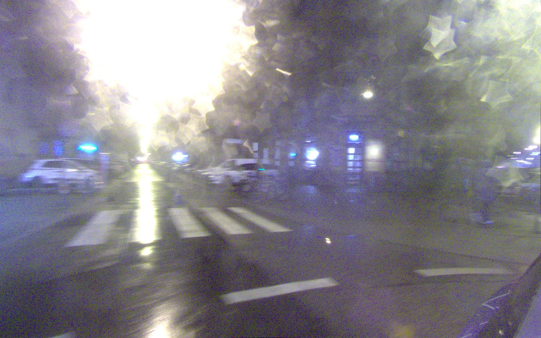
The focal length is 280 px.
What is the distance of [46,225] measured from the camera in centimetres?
649

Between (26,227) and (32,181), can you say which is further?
(32,181)

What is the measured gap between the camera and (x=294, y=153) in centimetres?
2318

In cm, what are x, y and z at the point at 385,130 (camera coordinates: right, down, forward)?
(786, -224, 1847)

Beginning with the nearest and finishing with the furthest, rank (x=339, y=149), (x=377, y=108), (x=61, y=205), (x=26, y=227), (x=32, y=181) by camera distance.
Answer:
(x=26, y=227) → (x=61, y=205) → (x=32, y=181) → (x=377, y=108) → (x=339, y=149)

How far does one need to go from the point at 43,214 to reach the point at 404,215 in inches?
410

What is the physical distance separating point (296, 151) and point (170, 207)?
1484 cm

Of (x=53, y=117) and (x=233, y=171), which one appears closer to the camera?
(x=233, y=171)

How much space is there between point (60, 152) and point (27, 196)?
24.6 metres

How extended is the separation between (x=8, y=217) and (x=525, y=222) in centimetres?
1365

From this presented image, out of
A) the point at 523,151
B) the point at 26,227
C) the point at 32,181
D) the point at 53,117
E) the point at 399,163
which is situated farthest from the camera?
the point at 523,151

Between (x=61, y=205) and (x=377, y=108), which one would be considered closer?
(x=61, y=205)

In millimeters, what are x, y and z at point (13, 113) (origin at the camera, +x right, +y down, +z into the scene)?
(-18117, -3587, 20021)

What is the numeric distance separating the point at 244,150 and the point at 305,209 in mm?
25515

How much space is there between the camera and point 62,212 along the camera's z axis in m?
8.12

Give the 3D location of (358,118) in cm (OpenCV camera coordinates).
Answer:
(584, -291, 1783)

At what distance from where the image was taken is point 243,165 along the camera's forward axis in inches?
677

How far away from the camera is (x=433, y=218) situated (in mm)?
8176

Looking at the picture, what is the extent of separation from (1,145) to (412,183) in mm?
26617

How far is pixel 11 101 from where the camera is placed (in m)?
20.0

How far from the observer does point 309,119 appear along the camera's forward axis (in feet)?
69.2

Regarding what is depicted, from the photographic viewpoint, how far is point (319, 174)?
1974 cm

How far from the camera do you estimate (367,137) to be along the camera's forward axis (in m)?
18.7
